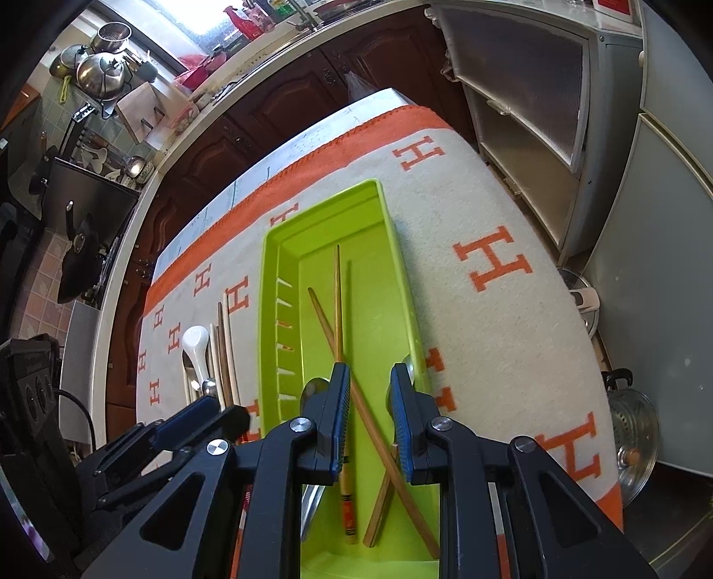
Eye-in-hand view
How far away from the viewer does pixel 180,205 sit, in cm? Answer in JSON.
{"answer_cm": 81.0}
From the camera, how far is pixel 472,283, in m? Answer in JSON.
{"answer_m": 0.188}
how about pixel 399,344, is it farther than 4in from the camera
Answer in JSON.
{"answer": true}
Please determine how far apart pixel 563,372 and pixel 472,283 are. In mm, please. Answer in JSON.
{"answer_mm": 91}
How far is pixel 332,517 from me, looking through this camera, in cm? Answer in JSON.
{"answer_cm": 16.6}
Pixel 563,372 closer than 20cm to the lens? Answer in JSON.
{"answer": true}
